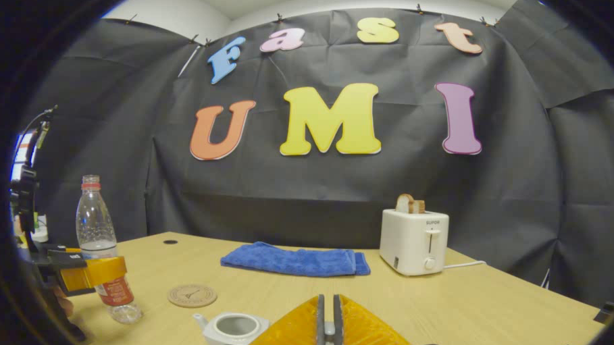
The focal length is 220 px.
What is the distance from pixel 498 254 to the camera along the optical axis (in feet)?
1.70

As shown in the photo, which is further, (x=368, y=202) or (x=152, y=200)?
(x=152, y=200)

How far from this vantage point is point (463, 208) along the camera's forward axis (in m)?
0.62

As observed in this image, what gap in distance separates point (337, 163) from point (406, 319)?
60.0 cm

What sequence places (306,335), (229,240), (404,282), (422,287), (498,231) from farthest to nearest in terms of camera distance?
(229,240) > (498,231) > (404,282) > (422,287) > (306,335)

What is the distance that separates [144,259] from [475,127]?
1.15m

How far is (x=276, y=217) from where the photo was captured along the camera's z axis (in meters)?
0.80

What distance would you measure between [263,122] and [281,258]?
0.62 m

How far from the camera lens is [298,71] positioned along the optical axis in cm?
90.3

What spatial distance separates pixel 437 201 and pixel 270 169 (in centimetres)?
61.3

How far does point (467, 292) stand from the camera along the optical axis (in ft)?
0.95

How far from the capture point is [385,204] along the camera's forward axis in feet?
2.28

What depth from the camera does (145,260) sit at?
0.45 meters

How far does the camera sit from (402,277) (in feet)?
1.38

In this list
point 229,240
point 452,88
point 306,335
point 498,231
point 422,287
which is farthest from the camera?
point 229,240

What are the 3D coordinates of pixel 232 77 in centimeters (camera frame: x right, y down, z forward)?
(-38.8, -57.9, 102.9)

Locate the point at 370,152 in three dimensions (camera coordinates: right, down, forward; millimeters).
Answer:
(212, -81, 732)

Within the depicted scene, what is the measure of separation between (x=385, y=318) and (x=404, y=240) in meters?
0.24

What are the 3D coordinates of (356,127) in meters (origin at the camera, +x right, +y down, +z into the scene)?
(0.171, -0.184, 0.762)

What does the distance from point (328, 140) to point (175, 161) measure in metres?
0.73

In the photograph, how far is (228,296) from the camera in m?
0.32

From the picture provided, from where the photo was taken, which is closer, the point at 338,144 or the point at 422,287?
the point at 422,287

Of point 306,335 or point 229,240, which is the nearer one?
point 306,335
